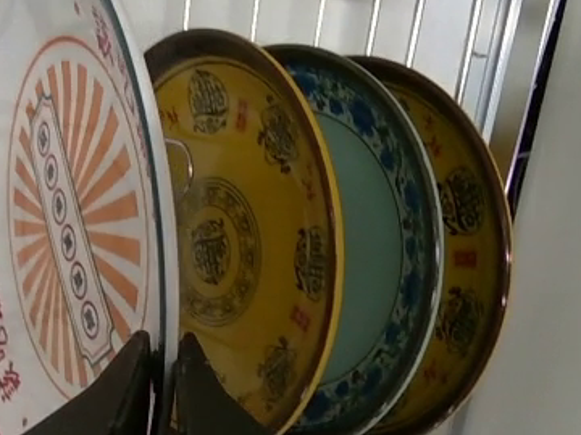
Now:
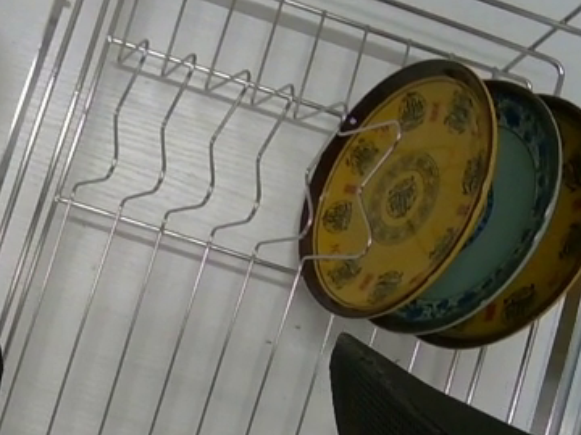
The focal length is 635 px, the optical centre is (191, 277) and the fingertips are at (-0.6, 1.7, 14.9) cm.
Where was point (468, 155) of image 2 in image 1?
[300, 220]
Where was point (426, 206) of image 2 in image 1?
[247, 283]
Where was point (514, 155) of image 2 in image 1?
[367, 193]
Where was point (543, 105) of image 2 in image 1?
[400, 112]
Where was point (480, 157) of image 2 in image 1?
[318, 236]
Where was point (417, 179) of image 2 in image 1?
[228, 229]
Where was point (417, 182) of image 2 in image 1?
[228, 234]
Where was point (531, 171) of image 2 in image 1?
[396, 223]
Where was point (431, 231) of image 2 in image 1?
[259, 330]
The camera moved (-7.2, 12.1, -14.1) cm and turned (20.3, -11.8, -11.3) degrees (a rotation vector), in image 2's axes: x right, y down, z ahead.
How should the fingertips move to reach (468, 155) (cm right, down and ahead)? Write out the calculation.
Match in image 1: (300, 220)
Lens distortion: small
With the camera's turn undone = (300, 220) rotated by (-20.3, 11.8, 11.3) degrees = (436, 492)
Shift in y = 492 − 155 = 337 px
Pixels from centre = 492 − 277 = 215 px
Depth = (focal length × move down − pixels from centre × move ahead) ÷ shift = (635 × 12.1 − 215 × (-14.1)) ÷ 337 = (7683.5 − (-3031.5)) ÷ 337 = 10715 ÷ 337 = 31.8 cm
Right of the camera ≈ 14.0 cm
Down from the camera ≈ -6.2 cm
Offset = (right, down, depth) − fingertips = (14.0, -6.2, 31.8) − (-0.6, 1.7, 14.9) = (14.6, -7.9, 16.9) cm
Would closing now pinch that exact spot? no
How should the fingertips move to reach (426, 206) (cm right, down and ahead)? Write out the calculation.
Match in image 1: (247, 283)
Lens distortion: small
With the camera's turn undone = (247, 283) rotated by (-20.3, 11.8, 11.3) degrees = (367, 550)
Shift in y = 550 − 206 = 344 px
Pixels from centre = 550 − 277 = 273 px
Depth = (focal length × move down − pixels from centre × move ahead) ÷ shift = (635 × 12.1 − 273 × (-14.1)) ÷ 344 = (7683.5 − (-3849.3)) ÷ 344 = 11532.8 ÷ 344 = 33.5 cm
Right of the camera ≈ 12.5 cm
Down from the camera ≈ -3.8 cm
Offset = (right, down, depth) − fingertips = (12.5, -3.8, 33.5) − (-0.6, 1.7, 14.9) = (13.1, -5.5, 18.6) cm
Would closing now pinch that exact spot? no
